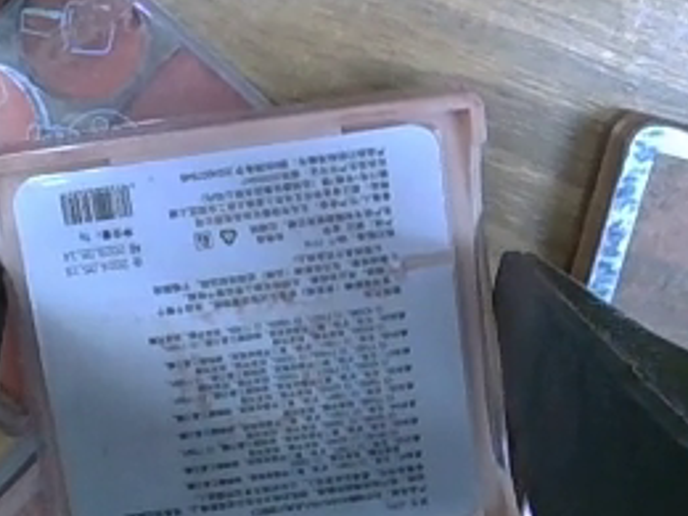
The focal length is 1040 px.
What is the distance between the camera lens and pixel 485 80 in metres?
0.162

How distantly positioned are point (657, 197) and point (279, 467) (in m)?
0.071

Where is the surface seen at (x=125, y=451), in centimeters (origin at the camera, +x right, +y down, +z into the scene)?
(-3.0, 2.6, 14.4)

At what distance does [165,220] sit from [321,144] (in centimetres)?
2.3

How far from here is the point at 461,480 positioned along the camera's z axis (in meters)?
0.146

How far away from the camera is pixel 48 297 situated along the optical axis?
0.139 metres

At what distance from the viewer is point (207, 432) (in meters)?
0.142

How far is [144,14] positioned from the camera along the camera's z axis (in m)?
0.149

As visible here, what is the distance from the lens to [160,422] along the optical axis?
14.3 centimetres

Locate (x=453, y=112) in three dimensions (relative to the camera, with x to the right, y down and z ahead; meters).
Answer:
(0.014, -0.019, 0.136)

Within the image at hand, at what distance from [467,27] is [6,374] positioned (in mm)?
90

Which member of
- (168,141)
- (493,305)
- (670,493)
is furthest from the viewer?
(493,305)

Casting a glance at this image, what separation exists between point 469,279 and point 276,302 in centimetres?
2.6

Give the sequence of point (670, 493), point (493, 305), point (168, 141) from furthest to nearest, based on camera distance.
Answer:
point (493, 305) → point (168, 141) → point (670, 493)

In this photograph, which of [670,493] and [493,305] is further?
[493,305]

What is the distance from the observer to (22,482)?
16.6cm

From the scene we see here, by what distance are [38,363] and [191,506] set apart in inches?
1.13

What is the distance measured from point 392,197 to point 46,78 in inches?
2.19

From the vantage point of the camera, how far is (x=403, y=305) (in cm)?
14.0

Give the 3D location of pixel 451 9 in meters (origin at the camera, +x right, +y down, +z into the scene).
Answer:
(0.017, -0.039, 0.159)

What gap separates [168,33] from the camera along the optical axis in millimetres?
151

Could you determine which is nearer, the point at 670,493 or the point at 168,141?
the point at 670,493

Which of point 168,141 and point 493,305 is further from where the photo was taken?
point 493,305
